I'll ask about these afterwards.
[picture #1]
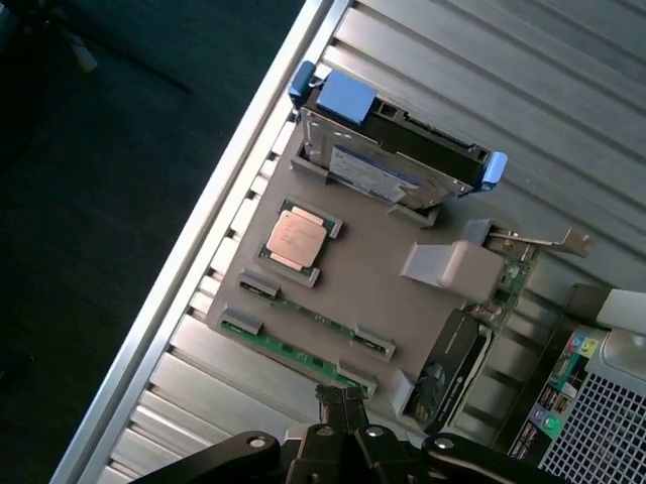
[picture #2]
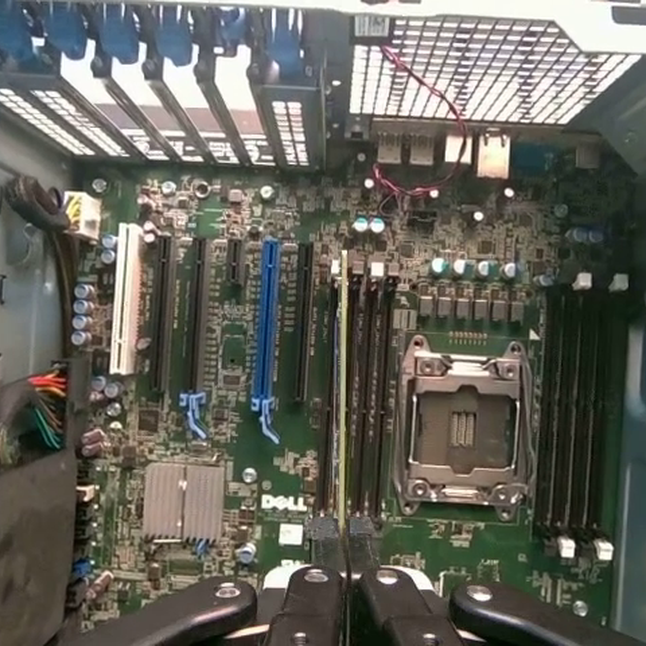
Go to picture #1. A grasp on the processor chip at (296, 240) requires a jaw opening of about 4cm.
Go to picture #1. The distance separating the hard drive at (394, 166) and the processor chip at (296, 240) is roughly 13cm.
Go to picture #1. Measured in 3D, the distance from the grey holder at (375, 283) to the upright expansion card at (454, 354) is 9cm.
